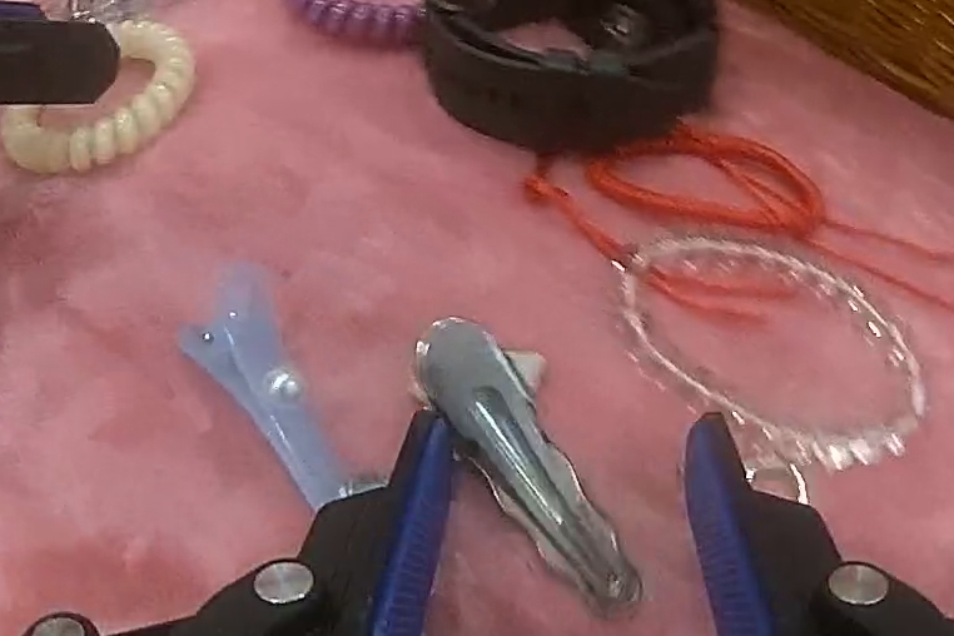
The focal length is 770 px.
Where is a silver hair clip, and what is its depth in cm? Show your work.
Pixel: (527, 455)
Endpoints: (437, 320), (640, 595)
Span in the image = √((640 − 437)² + (595 − 320)²) = 342 px
True span ≈ 5.8 cm
Depth = focal length × true span ÷ span in the image = 770 × 5.8 ÷ 342 = 13.1 cm
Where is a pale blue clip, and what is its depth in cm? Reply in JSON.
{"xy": [258, 367], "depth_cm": 12.9}
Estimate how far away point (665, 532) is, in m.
0.125
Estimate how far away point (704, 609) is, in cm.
11.7
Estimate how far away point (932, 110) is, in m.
0.213
